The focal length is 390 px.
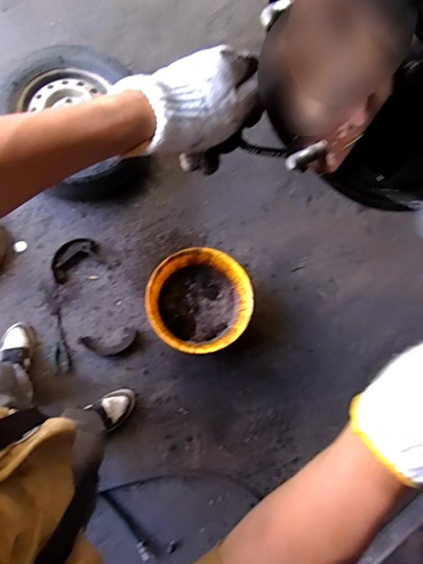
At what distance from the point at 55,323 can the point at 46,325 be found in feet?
0.11

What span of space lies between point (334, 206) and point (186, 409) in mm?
993

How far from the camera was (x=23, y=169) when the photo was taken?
247 mm

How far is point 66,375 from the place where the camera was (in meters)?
1.30

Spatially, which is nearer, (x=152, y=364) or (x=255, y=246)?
(x=152, y=364)

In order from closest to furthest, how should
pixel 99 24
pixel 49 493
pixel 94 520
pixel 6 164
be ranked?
pixel 6 164 < pixel 49 493 < pixel 94 520 < pixel 99 24

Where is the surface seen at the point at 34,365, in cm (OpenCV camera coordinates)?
(-59.4, 28.0, 129.4)

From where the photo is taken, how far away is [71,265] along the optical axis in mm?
1390

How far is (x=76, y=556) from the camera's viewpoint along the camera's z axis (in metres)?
0.45

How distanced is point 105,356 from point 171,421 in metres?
0.32

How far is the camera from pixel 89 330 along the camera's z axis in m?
1.35

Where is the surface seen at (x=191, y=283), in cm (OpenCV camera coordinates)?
(-7.4, 0.7, 140.6)

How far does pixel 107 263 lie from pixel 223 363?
56.4 cm

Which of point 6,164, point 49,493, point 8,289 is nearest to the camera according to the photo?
point 6,164

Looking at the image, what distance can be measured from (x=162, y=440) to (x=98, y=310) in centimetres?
50.0

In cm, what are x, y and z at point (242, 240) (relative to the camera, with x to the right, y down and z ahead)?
(11.9, -16.0, 148.8)

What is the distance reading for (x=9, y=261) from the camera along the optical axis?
1.38 m

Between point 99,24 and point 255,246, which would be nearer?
point 255,246

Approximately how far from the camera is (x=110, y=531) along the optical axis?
122.9cm

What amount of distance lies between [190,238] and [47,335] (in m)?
0.61

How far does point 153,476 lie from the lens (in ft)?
4.17

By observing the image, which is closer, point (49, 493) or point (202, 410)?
point (49, 493)

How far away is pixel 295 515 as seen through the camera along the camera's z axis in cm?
22.8
